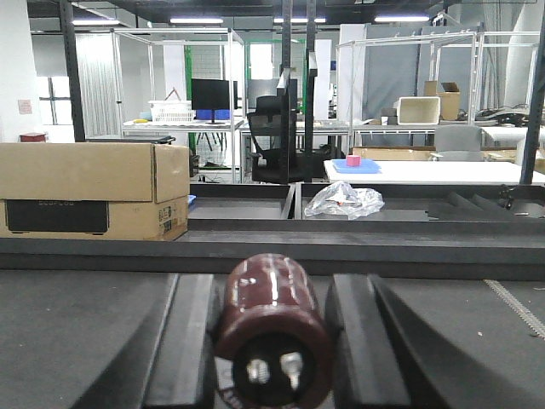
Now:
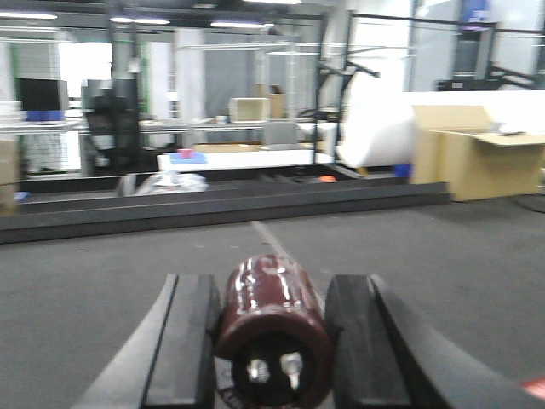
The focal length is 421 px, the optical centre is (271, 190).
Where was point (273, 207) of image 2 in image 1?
[502, 255]
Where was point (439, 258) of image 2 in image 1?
out of view
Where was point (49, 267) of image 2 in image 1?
hidden
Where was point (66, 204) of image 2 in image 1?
[238, 220]
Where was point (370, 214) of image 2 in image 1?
out of view
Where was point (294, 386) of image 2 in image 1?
moved
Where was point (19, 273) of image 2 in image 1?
hidden
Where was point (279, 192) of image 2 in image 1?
[494, 226]
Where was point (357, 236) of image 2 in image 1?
out of view
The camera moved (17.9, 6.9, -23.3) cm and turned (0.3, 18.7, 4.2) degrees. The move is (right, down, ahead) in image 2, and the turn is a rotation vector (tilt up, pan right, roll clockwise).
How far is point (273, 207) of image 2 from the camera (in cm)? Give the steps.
In image 1: (502, 255)
Lens distortion: small
Corrected for the turn = (502, 255) rotated by (-0.3, -18.7, -4.2) degrees = (349, 239)
Parallax in x = 349 - 273 = 76 px
Pixels from centre = 349 - 271 = 78 px
Depth = (focal length × move right - pixels from centre × move ahead) / parallax = (421 × 17.9 - 78 × (-23.3)) / 76 = (7535.9 - (-1817.4)) / 76 = 9353.3 / 76 = 123.1 cm
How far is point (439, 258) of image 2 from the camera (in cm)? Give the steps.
In image 1: out of view, so can't triangulate
Depth by eye ≈ 100.2 cm
